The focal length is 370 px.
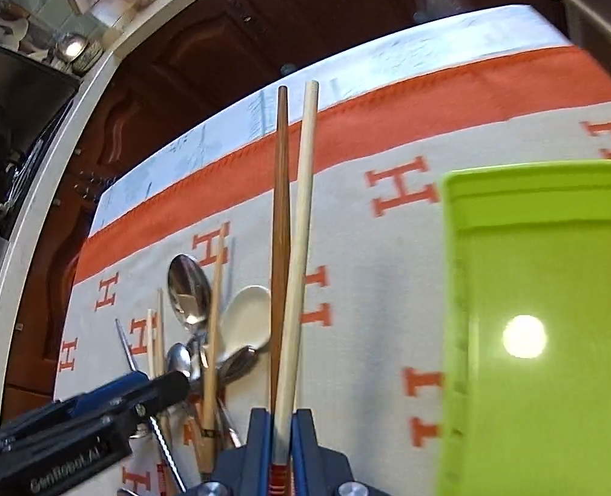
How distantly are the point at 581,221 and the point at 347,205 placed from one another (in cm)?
16.2

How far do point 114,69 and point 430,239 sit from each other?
0.882 m

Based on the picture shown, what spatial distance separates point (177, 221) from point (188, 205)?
2.0cm

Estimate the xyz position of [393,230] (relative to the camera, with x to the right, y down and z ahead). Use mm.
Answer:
(58, -13, 240)

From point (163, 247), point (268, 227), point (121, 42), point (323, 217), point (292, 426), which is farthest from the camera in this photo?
point (121, 42)

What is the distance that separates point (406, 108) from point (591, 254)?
18.3cm

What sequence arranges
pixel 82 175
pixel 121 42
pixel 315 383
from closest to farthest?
pixel 315 383
pixel 82 175
pixel 121 42

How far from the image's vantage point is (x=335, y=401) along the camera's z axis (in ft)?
0.670

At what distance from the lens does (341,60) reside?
1.232 feet

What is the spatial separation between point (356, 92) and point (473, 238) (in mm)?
198

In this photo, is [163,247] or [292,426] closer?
[292,426]

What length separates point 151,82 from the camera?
86.9cm

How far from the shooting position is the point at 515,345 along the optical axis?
16.8cm

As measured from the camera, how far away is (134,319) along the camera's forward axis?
34.1 cm

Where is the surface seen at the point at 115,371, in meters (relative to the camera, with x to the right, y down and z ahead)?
(-0.193, 0.118, 0.323)

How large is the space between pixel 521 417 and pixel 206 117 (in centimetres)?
104.2

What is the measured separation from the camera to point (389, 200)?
0.253 meters

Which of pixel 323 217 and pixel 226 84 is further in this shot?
pixel 226 84

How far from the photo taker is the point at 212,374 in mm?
241

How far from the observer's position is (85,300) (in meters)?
0.419

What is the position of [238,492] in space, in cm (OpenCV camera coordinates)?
(-1.5, 5.7, 7.2)

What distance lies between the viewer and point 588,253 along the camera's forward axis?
167 millimetres

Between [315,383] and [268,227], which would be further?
[268,227]
